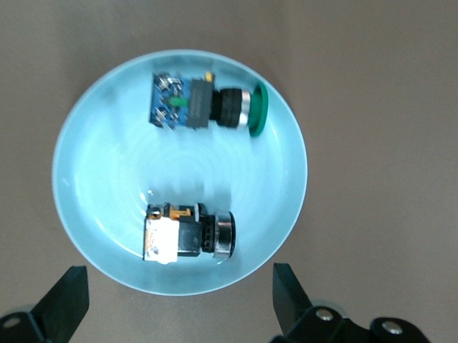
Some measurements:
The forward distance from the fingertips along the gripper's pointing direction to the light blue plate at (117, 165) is 3 inches.
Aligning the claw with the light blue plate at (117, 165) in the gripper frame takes 2 inches left and 2 inches up.
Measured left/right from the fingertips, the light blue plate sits 2 inches left.
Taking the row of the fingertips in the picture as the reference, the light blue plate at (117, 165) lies above it.
